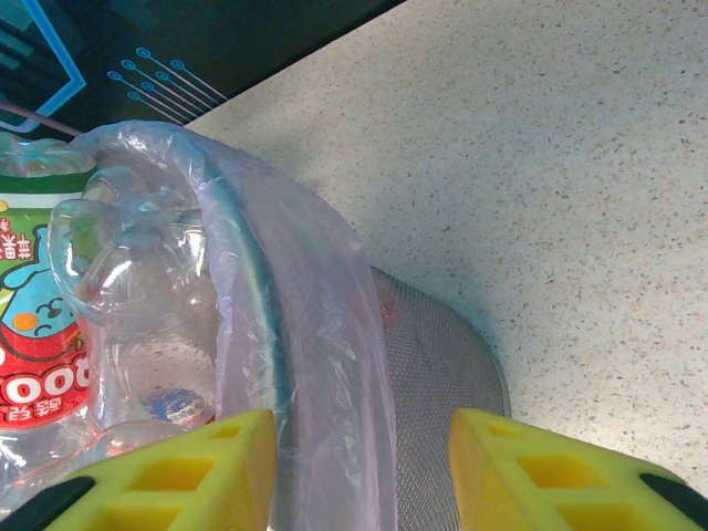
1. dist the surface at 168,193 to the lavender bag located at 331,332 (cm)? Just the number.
7.9
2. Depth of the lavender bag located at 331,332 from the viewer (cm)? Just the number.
12.8
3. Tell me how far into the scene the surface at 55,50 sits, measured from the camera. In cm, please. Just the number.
56.2
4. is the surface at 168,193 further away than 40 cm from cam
no
